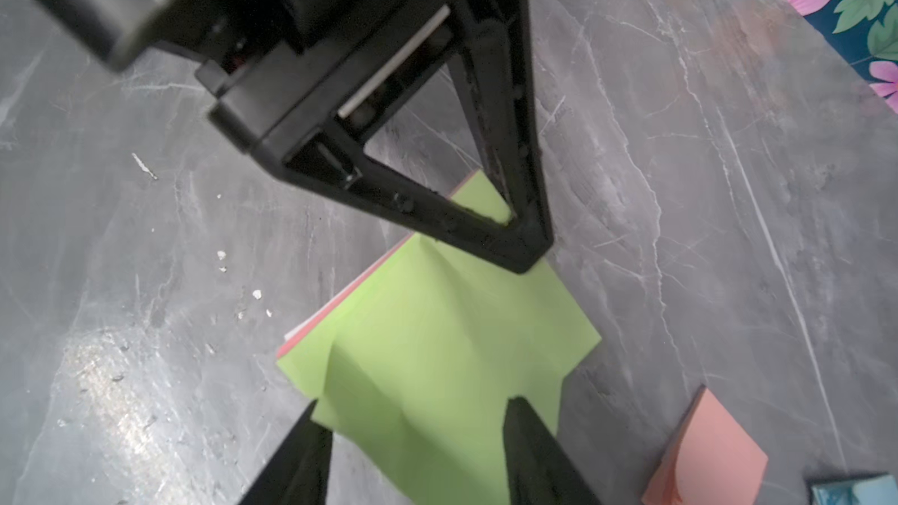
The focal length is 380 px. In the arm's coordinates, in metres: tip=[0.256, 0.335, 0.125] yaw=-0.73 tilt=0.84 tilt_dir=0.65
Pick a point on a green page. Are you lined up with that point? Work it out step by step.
Green page: at (452, 333)
Where the gripper would land if it went straight down: (365, 386)
Gap right in the image ≈ 0.012 m
Gap up in the image ≈ 0.019 m
Image right, in the arm's axes = (cos(yaw), sin(yaw)) = (cos(-0.73), sin(-0.73)) = (0.745, -0.667)
Image up, in the arm's axes = (-sin(yaw), cos(yaw)) = (0.667, 0.745)
Move = gap right · image right + gap up · image up = 0.012 · (0.745, -0.667) + 0.019 · (0.667, 0.745) = (0.022, 0.006) m
New position = tip + move = (0.256, 0.335) + (0.022, 0.006) = (0.278, 0.341) m
Length of the move = √(0.022² + 0.006²) = 0.023 m
Lined up (within 0.02 m)? 0.023 ≥ 0.02, so no
